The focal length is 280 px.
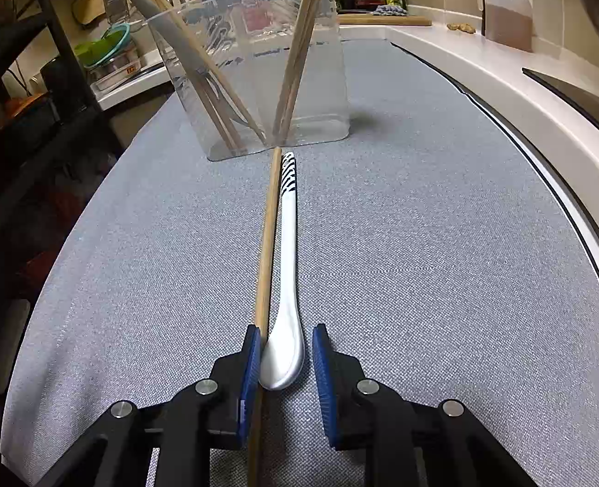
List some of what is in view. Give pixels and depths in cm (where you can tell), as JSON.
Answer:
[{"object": "clear plastic holder", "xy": [257, 70]}, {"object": "white spoon", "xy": [286, 287], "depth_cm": 14.6}]

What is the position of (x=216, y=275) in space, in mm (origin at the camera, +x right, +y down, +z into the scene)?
(-50, 19, 164)

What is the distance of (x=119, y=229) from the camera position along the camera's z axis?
218 mm

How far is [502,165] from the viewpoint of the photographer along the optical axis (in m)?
0.189

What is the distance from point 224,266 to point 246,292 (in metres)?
0.026

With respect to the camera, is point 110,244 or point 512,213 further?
point 110,244

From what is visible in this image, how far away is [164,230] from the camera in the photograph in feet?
0.667

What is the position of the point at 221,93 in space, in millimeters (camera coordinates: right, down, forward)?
(-65, -131, 214)

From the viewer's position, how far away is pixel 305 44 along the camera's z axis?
0.186 metres

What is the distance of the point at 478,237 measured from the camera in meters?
0.150

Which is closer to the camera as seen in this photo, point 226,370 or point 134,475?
point 134,475

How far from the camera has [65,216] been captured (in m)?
0.564

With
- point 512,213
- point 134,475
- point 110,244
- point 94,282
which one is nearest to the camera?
point 134,475

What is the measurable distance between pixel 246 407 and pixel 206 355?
0.069 metres

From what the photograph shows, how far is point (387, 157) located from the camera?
0.215m

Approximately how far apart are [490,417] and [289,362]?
0.098 metres

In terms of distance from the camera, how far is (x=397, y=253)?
0.153 metres

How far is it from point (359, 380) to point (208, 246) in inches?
5.28
